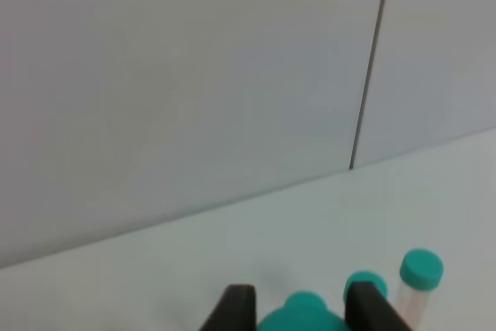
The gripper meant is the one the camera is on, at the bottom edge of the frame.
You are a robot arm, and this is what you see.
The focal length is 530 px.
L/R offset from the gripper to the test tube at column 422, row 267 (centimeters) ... right 5.9
